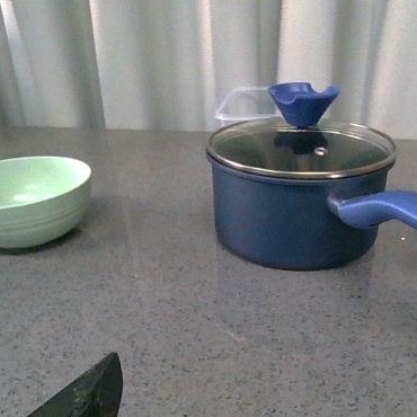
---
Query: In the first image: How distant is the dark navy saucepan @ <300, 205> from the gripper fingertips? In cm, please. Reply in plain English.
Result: approx 26.6 centimetres
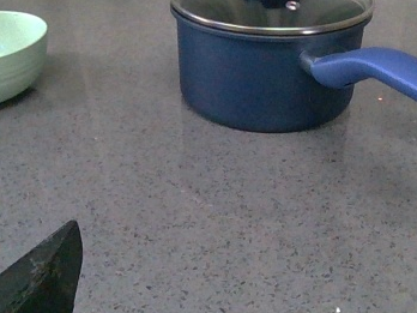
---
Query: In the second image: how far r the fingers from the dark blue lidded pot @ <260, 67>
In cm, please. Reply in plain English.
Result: Something like 26.8 centimetres.
